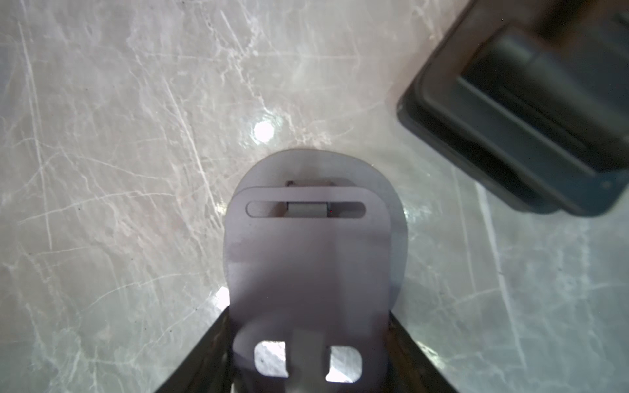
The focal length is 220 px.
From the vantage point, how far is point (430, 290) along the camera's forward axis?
95mm

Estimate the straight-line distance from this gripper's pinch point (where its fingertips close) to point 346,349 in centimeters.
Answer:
2.4

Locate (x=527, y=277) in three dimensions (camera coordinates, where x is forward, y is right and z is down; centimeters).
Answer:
(9.0, 9.0, 3.3)

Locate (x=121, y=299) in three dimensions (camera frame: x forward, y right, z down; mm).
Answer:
(118, -100, 54)

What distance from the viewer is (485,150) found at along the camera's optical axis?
75 mm

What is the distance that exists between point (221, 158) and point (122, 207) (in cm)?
6.1

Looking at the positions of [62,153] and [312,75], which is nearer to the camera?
[312,75]

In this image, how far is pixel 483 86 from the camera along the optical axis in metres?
0.066

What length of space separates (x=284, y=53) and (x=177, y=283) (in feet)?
0.386

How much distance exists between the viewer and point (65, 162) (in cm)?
12.0

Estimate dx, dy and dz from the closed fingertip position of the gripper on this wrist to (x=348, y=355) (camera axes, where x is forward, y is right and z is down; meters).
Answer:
(0.005, 0.018, 0.019)

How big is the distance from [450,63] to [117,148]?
15.2 cm

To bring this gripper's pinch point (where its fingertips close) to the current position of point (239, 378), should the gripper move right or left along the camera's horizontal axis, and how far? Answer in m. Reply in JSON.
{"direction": "left", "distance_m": 0.026}

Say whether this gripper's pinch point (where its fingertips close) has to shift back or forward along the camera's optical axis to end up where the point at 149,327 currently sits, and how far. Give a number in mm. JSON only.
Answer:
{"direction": "forward", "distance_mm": 21}

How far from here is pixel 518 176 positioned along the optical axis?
0.075 metres

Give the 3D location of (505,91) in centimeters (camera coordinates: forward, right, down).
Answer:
(6.4, 5.7, -2.7)

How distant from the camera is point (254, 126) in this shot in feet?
0.342

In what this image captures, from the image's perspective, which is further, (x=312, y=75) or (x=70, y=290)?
(x=70, y=290)

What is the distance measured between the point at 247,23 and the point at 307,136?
0.057 metres

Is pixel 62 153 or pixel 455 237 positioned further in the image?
pixel 62 153

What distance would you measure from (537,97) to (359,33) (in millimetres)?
67

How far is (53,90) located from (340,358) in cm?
19.7

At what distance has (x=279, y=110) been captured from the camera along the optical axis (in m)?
0.102

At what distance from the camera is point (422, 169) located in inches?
3.71

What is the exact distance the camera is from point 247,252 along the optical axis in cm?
8.0
